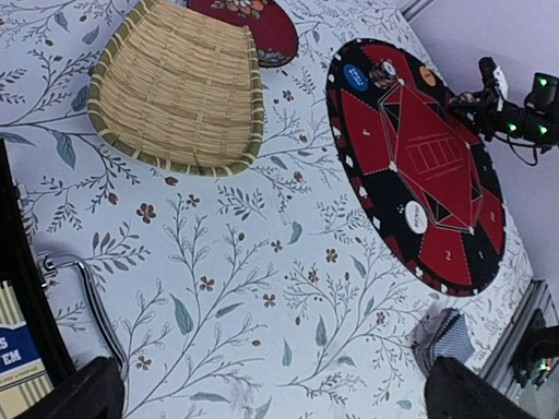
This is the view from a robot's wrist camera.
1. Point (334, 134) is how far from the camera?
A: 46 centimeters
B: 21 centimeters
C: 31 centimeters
A
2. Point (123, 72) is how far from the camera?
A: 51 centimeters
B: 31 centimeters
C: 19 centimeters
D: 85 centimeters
B
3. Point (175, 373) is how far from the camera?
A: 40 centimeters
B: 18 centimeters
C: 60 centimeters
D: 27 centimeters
D
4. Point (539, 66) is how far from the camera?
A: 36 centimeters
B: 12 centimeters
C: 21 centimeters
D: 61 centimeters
D
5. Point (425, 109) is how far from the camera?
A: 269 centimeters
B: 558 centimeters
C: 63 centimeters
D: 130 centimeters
C
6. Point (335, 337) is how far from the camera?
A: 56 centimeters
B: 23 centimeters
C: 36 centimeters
C
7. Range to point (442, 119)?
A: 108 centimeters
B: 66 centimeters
B
